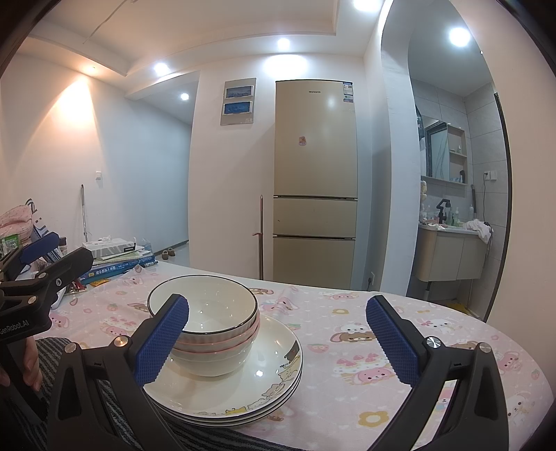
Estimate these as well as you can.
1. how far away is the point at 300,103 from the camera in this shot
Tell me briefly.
The point at 300,103 appears at a camera distance of 118.4 centimeters.
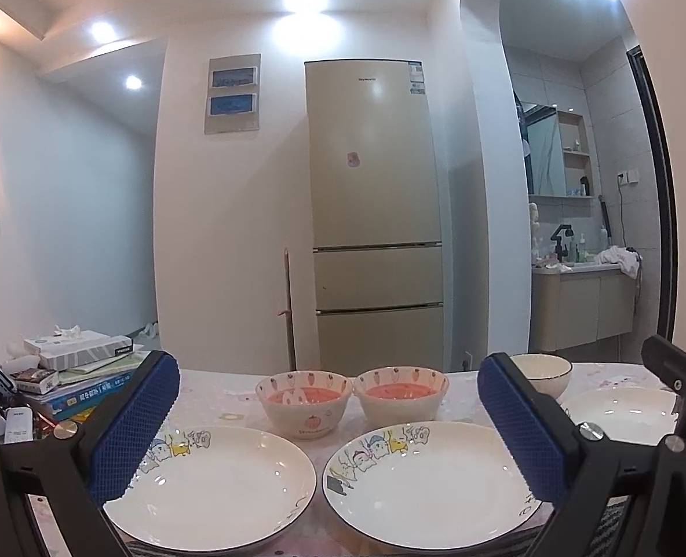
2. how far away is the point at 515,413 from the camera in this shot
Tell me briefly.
The point at 515,413 appears at a camera distance of 8.6 centimeters.
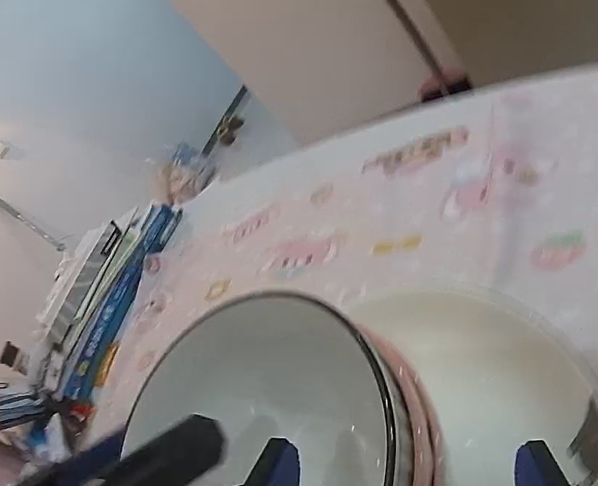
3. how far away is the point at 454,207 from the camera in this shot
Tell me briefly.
The point at 454,207 appears at a camera distance of 29.4 centimeters.
